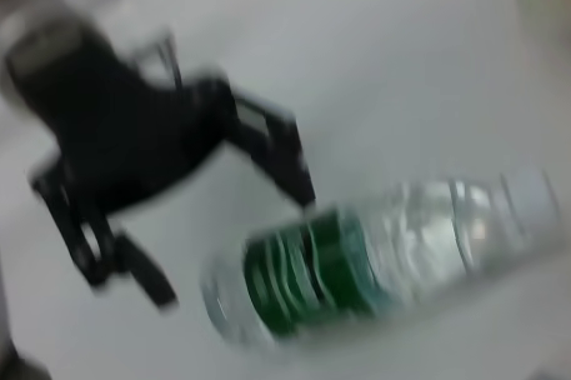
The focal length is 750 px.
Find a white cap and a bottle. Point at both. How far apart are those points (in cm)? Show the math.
White cap: pixel (531, 196), depth ≈ 34.5 cm
Bottle: pixel (372, 256), depth ≈ 35.6 cm
Offset across the image ≈ 7.6 cm
Depth offset = 35.6 - 34.5 = 1.1 cm
Distance = √(offset across the image² + depth offset²) = √(7.6² + 1.1²) = 7.7 cm
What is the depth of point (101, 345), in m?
0.49
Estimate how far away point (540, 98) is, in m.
0.44
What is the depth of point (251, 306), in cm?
37.5
